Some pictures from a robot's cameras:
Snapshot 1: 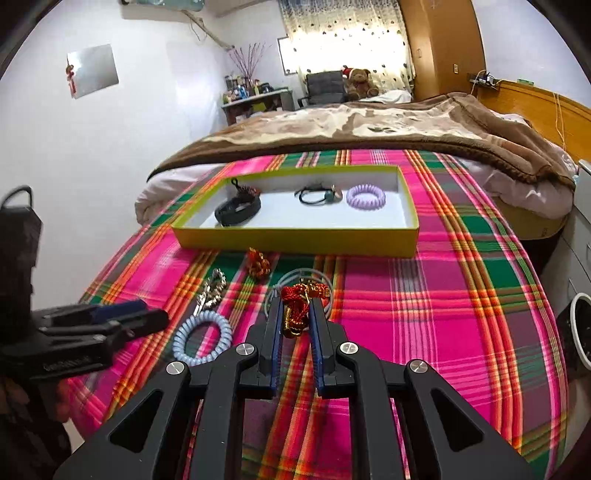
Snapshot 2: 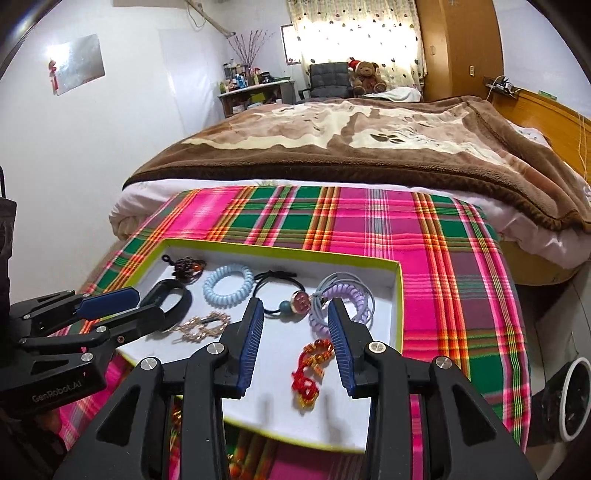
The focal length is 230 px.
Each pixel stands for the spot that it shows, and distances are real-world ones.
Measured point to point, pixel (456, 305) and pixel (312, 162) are 400 mm apart.
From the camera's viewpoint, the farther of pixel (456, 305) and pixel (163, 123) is pixel (163, 123).
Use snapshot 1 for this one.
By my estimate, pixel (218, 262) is 240 mm from the camera.
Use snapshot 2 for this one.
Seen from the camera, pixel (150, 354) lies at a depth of 174 mm.
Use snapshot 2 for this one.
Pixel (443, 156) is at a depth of 518 mm.
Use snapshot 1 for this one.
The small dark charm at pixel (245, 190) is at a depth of 330 mm.
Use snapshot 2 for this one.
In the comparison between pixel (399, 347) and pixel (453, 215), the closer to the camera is pixel (399, 347).
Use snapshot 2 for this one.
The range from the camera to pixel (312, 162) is 469 mm.
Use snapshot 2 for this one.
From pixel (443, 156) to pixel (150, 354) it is 768 mm.
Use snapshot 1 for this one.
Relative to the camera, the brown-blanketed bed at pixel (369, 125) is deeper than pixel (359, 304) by 740 mm.
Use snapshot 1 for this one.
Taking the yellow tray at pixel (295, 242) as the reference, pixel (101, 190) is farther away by 798 mm.
